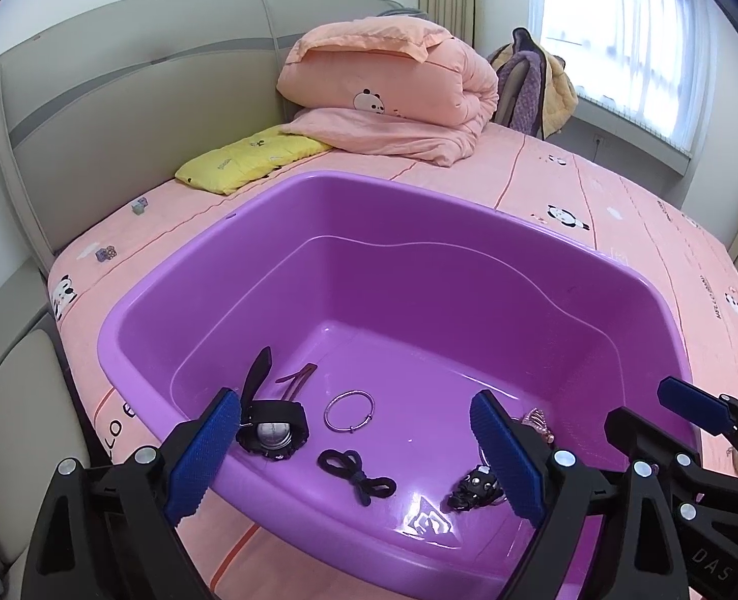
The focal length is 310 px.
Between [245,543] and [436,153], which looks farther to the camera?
[436,153]

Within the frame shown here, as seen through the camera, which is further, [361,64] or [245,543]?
[361,64]

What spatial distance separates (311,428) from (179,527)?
0.577 ft

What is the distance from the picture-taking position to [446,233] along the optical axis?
0.265 meters

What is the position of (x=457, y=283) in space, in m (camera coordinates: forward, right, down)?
(0.287, 0.083, -0.016)

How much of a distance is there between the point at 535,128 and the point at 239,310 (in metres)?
1.729

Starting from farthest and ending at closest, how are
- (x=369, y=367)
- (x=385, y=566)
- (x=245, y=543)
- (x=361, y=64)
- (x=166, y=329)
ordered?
(x=361, y=64), (x=369, y=367), (x=245, y=543), (x=166, y=329), (x=385, y=566)

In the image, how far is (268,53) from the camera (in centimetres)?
74.8

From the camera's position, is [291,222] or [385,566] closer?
[385,566]

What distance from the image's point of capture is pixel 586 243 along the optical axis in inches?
22.38

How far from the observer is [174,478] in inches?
2.32

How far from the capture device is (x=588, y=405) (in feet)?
0.766

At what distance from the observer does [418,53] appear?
1.858 feet

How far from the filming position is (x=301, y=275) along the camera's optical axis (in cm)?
31.0

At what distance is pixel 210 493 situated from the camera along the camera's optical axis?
225 millimetres

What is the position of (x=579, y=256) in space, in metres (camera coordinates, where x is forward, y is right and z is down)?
(0.216, 0.177, -0.037)

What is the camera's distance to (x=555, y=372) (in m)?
0.283

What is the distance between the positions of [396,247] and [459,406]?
0.177m

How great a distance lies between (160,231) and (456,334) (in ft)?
1.940

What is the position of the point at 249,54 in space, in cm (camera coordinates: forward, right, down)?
(69.8, -36.2, -77.0)

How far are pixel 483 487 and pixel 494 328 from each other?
0.506 ft

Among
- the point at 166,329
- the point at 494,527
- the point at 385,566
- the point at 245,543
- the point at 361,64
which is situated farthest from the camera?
the point at 361,64

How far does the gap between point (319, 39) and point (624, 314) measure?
955 millimetres
